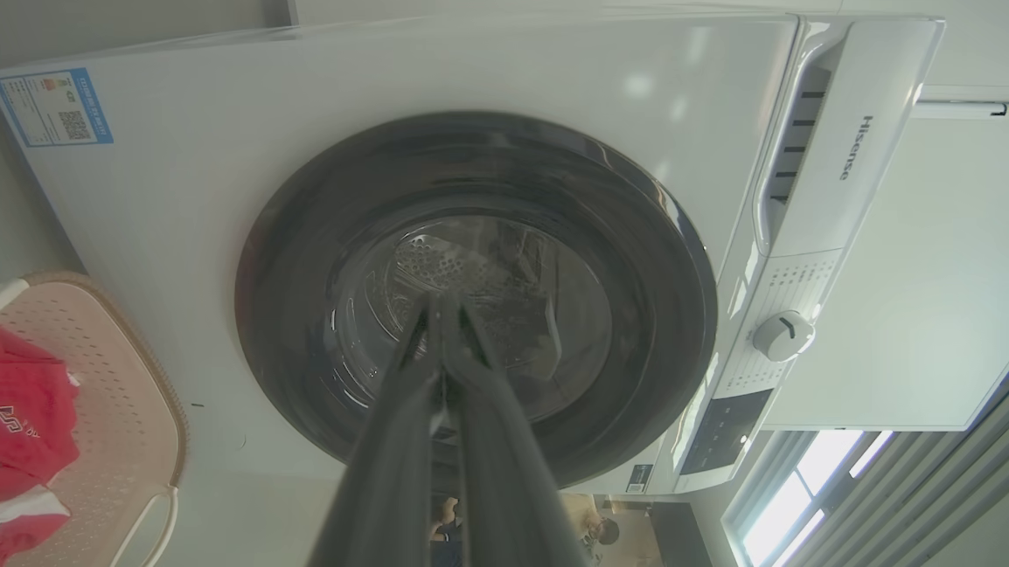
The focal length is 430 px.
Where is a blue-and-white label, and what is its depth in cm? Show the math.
Location: (51, 100)
Edge pixels: (49, 73), (58, 144)
Apparent span = sqrt((58 - 49)**2 + (144 - 73)**2) = 72 px
Real span ~ 6.6 cm
Depth = focal length * real span / apparent span = 430 * 6.6 / 72 = 39.4 cm
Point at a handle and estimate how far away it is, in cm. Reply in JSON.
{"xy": [167, 494], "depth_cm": 45.7}
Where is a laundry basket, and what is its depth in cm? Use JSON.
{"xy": [51, 306], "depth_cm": 37.3}
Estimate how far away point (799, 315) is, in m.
0.44
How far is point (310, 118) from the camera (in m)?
0.36
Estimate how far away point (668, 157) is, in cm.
35.8
